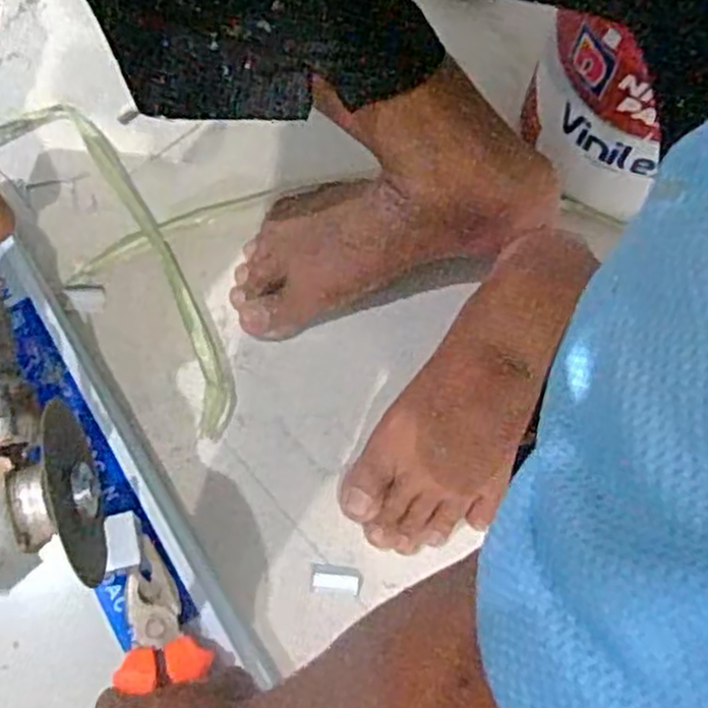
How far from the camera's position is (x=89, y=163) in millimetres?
654

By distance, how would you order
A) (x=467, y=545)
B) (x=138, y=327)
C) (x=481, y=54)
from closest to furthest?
(x=467, y=545) → (x=138, y=327) → (x=481, y=54)

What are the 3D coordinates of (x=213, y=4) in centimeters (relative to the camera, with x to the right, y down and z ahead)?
(-8.1, -20.0, 45.6)

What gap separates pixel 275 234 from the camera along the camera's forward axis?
60.5cm

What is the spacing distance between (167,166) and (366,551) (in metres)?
0.359

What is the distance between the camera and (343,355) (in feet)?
1.985

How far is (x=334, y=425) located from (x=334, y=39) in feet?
0.872

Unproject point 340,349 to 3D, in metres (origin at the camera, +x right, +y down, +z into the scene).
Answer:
(-0.011, -0.003, 0.607)

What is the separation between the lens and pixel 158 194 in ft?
2.173

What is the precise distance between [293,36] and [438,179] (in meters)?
0.133

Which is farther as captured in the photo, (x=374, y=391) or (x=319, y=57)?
(x=374, y=391)

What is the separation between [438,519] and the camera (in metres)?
0.554

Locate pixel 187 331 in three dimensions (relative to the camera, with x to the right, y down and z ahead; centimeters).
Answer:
(-12.6, -1.7, 59.1)

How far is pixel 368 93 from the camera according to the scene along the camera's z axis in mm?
489

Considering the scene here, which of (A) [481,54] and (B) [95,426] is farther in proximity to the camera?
(A) [481,54]

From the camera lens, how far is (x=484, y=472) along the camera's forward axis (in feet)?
1.767

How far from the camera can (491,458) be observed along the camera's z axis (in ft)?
1.743

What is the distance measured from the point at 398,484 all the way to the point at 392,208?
0.631ft

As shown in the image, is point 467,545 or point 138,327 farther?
point 138,327

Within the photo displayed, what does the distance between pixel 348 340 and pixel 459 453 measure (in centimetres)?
13.0

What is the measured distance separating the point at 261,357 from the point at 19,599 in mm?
246

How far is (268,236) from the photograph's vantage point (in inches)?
23.93

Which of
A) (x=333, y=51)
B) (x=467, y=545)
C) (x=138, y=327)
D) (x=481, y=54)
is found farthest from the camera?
(x=481, y=54)
